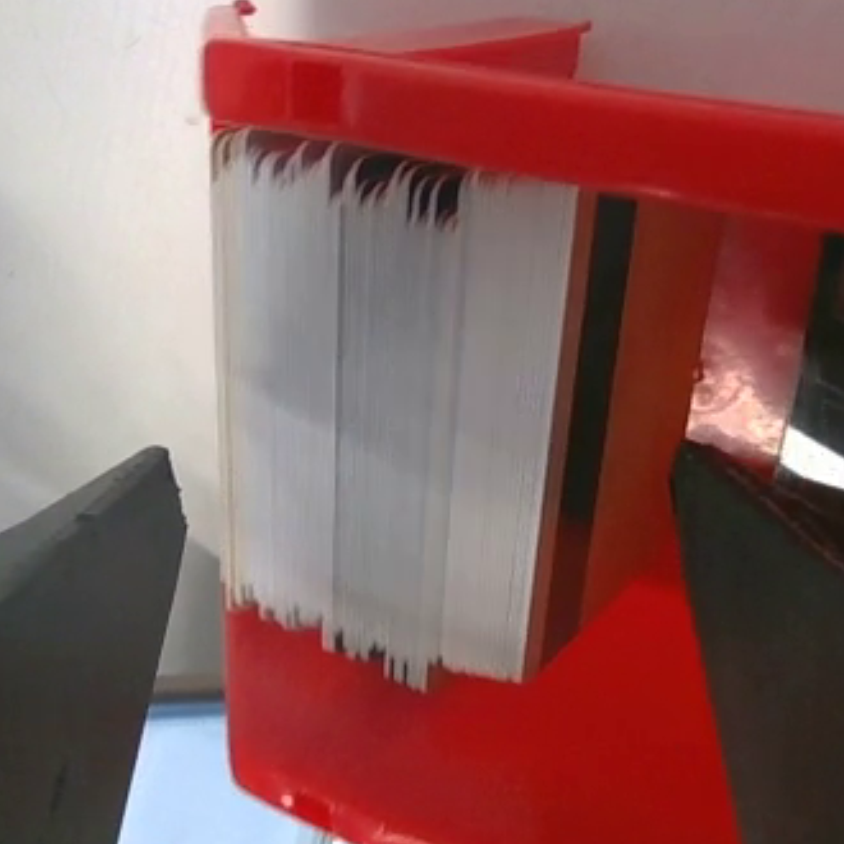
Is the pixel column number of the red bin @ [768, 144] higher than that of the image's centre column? yes
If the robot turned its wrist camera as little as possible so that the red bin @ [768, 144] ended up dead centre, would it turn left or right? right
